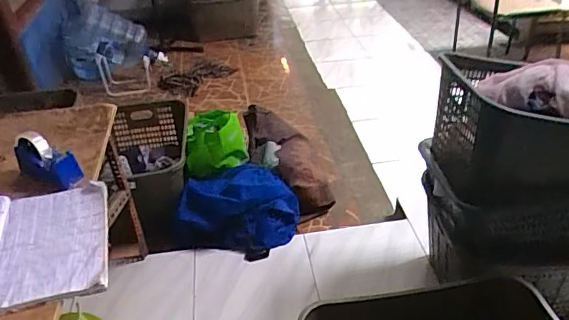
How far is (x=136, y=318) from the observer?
4.955 ft

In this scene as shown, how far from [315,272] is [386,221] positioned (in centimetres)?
32.8

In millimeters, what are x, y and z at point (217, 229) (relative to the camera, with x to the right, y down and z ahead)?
(-236, 247, 1734)

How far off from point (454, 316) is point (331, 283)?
65.0 centimetres

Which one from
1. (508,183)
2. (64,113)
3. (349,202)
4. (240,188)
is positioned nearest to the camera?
(508,183)

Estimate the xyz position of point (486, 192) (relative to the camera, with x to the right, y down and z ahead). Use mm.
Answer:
(506, 82, 1229)

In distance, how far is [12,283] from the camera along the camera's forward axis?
904mm

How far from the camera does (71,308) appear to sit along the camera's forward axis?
1315 millimetres

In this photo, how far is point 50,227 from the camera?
1.021 metres

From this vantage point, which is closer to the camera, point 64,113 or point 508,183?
point 508,183

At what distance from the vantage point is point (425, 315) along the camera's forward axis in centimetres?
114.8

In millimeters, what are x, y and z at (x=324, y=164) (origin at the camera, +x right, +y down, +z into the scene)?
(176, 21, 2173)

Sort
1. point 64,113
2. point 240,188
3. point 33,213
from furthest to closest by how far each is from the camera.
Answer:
point 240,188
point 64,113
point 33,213

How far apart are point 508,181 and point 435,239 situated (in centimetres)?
34.2

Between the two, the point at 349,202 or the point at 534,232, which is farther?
the point at 349,202

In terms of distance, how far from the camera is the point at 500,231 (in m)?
1.243

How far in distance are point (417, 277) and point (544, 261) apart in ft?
1.795

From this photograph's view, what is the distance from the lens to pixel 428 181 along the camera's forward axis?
1.390 meters

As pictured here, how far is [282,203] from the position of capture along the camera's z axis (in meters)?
1.784

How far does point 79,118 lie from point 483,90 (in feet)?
3.615

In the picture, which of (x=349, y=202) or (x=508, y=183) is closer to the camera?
(x=508, y=183)

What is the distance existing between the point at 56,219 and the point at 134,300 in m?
0.616

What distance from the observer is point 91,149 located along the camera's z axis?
1241 millimetres
